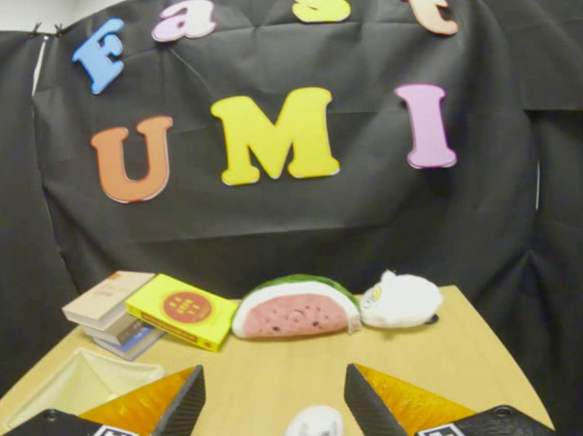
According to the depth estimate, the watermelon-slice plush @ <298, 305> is 24 inches from the camera.
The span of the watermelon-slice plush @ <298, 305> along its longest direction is 10 inches.
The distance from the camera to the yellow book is 26 inches.
